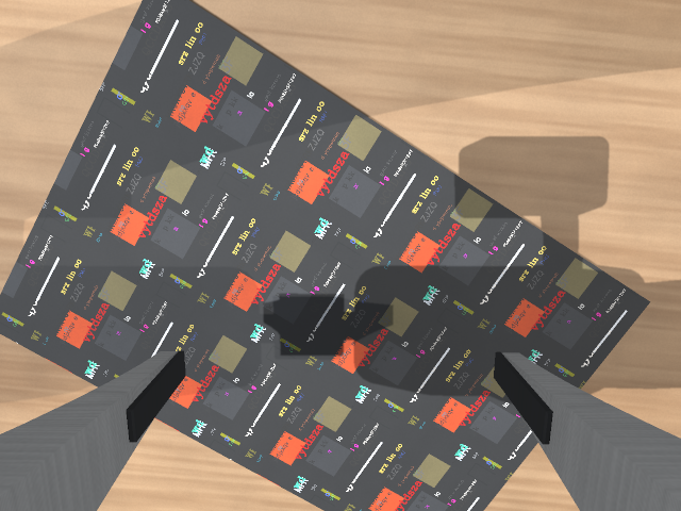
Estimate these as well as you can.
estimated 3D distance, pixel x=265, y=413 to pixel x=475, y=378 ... 99 mm
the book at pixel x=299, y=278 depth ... 186 mm
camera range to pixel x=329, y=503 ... 208 mm
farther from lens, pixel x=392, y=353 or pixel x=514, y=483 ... Pixel x=514, y=483
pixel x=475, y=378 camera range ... 195 mm
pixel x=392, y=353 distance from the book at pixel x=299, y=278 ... 55 mm
